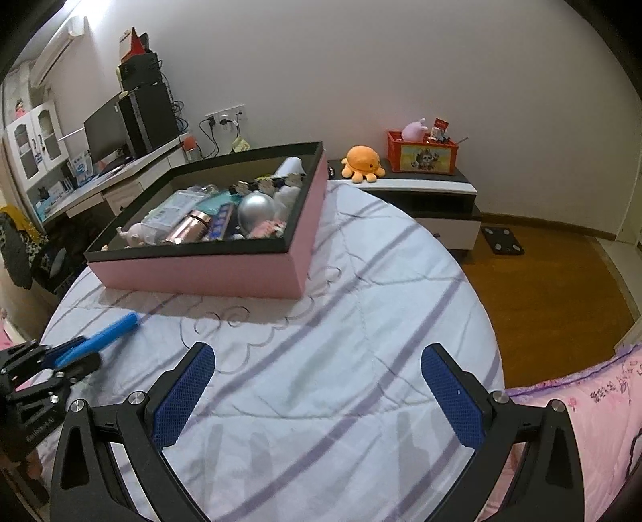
What is the distance between the camera and the spot at pixel [366, 129]?
Answer:
About 110.0cm.
For this image, determine the depth of the spot at pixel [506, 162].
Answer:
About 104.7cm.
I'm wondering how far the spot at pixel [329, 149] is from the spot at pixel [378, 269].
Answer:
About 120.3cm.
For this image, is the spot at pixel [476, 129] less than 160cm away from the camera?
Answer:
Yes.
depth of the spot at pixel [507, 219]
Answer:
About 130.0cm.
Could you check which is nearer to the camera, the spot at pixel [378, 269] or the spot at pixel [306, 476]?
Answer:
The spot at pixel [306, 476].
